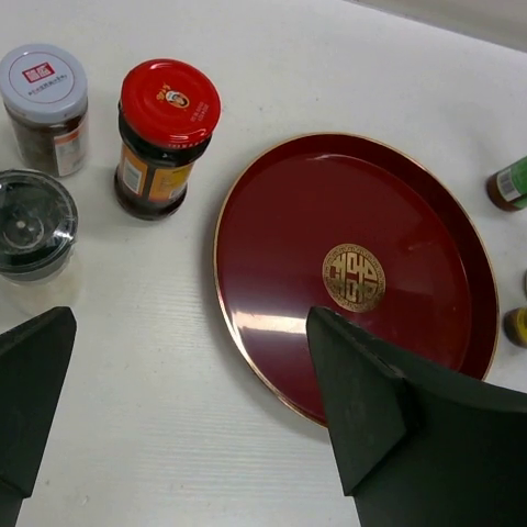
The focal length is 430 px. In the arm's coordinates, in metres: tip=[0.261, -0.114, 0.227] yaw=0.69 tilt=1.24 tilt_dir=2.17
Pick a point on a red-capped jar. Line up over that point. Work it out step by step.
Red-capped jar: at (170, 101)
Where the gripper would land: (127, 377)
Gap right in the picture ≈ 0.005 m
Gap up in the picture ≈ 0.160 m
Picture right, in the arm's axes = (cos(yaw), sin(yaw)) = (cos(0.69), sin(0.69)) = (0.771, 0.637)
Picture up, in the arm's axes = (-sin(yaw), cos(yaw)) = (-0.637, 0.771)
Move = gap right × picture right + gap up × picture up = 0.005 × (0.771, 0.637) + 0.160 × (-0.637, 0.771) = (-0.098, 0.127) m
New position = tip + move = (0.261, -0.114) + (-0.098, 0.127) = (0.163, 0.013) m
Length of the move = √((-0.098)² + 0.127²) = 0.160 m
Lined up before moving (within 0.02 m)? 0.160 ≥ 0.02, so no
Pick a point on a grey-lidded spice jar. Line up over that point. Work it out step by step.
Grey-lidded spice jar: at (41, 77)
Where the gripper would land: (127, 377)
Gap right in the picture ≈ -0.082 m
Gap up in the picture ≈ 0.196 m
Picture right, in the arm's axes = (cos(yaw), sin(yaw)) = (cos(0.69), sin(0.69)) = (0.771, 0.637)
Picture up, in the arm's axes = (-sin(yaw), cos(yaw)) = (-0.637, 0.771)
Move = gap right × picture right + gap up × picture up = -0.082 × (0.771, 0.637) + 0.196 × (-0.637, 0.771) = (-0.188, 0.099) m
New position = tip + move = (0.261, -0.114) + (-0.188, 0.099) = (0.073, -0.015) m
Length of the move = √((-0.188)² + 0.099²) = 0.212 m
Lined up before moving (within 0.02 m)? 0.212 ≥ 0.02, so no
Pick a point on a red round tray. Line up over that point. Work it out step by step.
Red round tray: at (336, 222)
Where the gripper would land: (127, 377)
Gap right in the picture ≈ 0.202 m
Gap up in the picture ≈ 0.158 m
Picture right, in the arm's axes = (cos(yaw), sin(yaw)) = (cos(0.69), sin(0.69)) = (0.771, 0.637)
Picture up, in the arm's axes = (-sin(yaw), cos(yaw)) = (-0.637, 0.771)
Move = gap right × picture right + gap up × picture up = 0.202 × (0.771, 0.637) + 0.158 × (-0.637, 0.771) = (0.055, 0.250) m
New position = tip + move = (0.261, -0.114) + (0.055, 0.250) = (0.316, 0.136) m
Length of the move = √(0.055² + 0.250²) = 0.256 m
Lined up before moving (within 0.02 m)? 0.256 ≥ 0.02, so no
